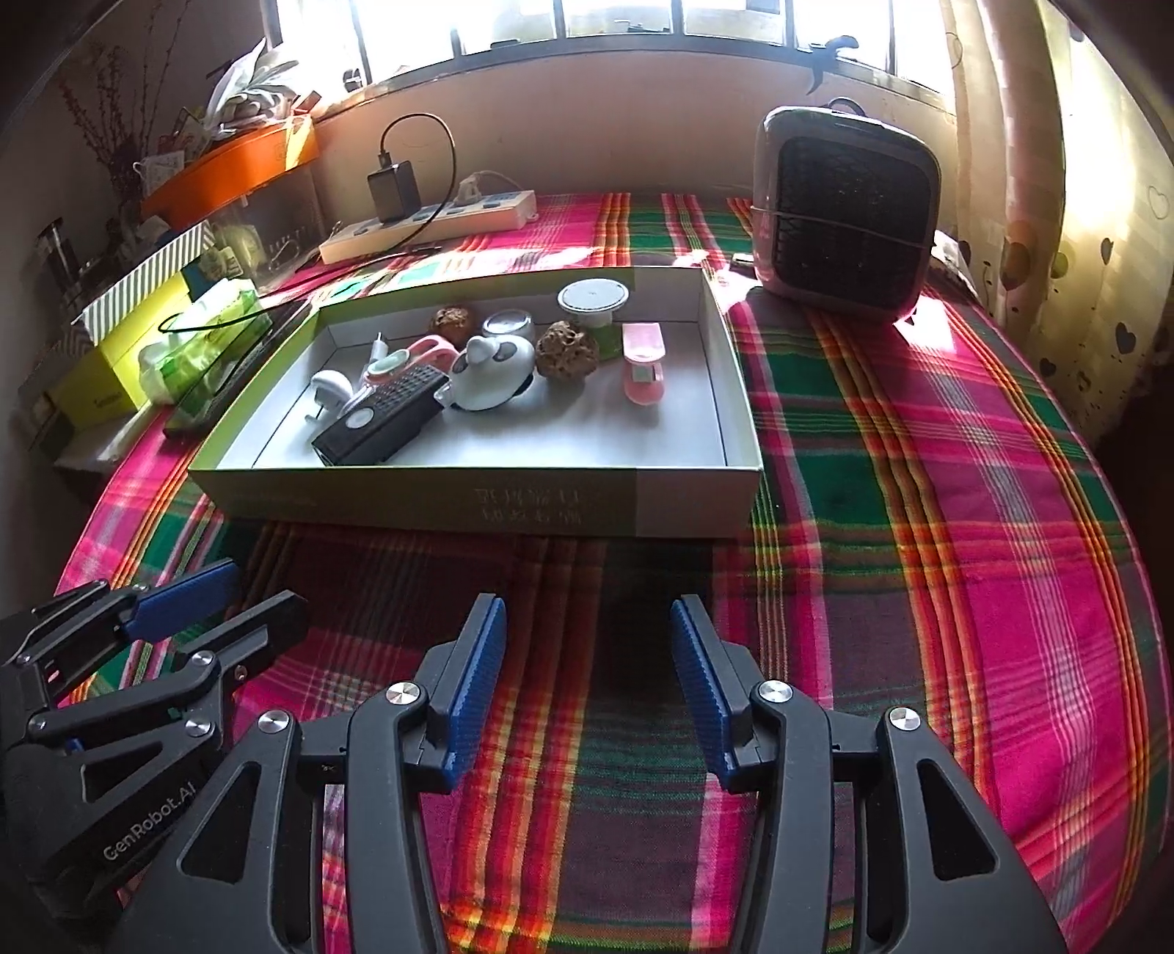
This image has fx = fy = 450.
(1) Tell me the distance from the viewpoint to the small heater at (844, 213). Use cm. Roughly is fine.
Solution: roughly 19 centimeters
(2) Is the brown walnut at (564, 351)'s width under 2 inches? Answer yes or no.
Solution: yes
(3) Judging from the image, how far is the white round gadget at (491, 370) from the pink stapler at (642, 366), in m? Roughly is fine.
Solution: roughly 0.07 meters
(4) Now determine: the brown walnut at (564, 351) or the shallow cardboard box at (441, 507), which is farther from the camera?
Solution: the brown walnut
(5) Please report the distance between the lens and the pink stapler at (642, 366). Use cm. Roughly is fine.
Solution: roughly 18 centimeters
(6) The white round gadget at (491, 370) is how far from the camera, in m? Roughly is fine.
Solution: roughly 0.19 meters
